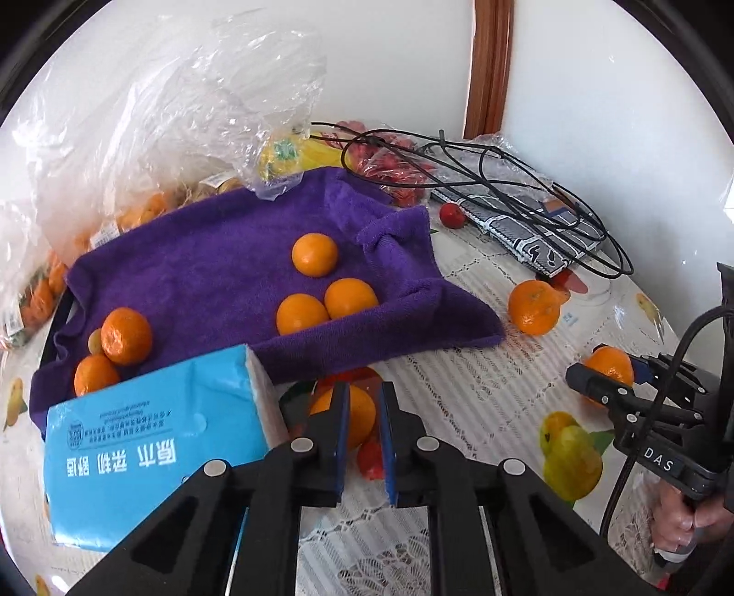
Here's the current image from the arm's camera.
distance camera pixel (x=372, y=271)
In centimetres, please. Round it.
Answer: 21 centimetres
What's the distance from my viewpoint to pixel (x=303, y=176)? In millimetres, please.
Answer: 266 millimetres
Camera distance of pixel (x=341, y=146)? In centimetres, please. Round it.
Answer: 31 centimetres
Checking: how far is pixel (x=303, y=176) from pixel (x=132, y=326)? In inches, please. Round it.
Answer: 9 inches
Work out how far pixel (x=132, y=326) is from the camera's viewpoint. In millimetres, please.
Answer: 147 millimetres
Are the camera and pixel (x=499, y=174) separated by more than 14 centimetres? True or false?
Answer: true
